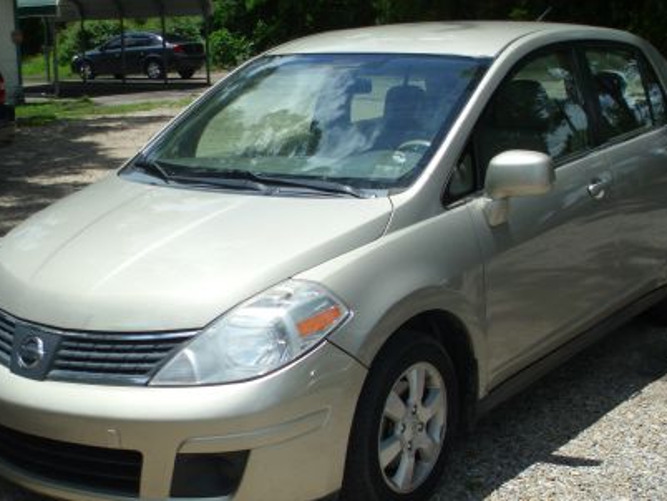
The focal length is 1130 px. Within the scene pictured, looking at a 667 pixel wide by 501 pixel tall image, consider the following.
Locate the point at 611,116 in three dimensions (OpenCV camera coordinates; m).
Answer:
(1.37, -0.66, 5.54)

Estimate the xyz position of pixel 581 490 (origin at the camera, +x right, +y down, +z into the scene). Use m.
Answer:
(0.96, 0.92, 4.29)

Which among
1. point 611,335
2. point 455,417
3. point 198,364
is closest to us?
point 198,364

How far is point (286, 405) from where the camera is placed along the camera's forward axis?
3500 mm

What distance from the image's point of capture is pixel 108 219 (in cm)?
437

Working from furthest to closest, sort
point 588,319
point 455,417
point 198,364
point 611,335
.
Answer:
point 611,335 > point 588,319 > point 455,417 > point 198,364

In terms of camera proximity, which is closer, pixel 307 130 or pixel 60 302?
pixel 60 302

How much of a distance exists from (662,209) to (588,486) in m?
2.00

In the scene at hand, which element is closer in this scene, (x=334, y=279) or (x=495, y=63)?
(x=334, y=279)

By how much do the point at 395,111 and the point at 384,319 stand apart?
115 cm

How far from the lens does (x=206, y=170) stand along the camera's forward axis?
187 inches

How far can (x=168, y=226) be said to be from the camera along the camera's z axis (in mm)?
4176

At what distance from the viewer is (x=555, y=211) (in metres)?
4.81

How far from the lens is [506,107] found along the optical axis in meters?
4.74

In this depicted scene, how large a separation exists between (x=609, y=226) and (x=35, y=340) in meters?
2.74

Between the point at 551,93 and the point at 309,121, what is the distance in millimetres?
1153

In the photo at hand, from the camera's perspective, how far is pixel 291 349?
11.7 ft

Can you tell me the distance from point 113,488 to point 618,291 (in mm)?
2807

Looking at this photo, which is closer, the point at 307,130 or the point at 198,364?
the point at 198,364

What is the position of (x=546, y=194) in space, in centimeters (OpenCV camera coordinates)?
(91, -24, 478)

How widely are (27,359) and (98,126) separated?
16.3 metres

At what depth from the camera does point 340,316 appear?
12.1 feet

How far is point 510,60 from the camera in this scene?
4.85 meters
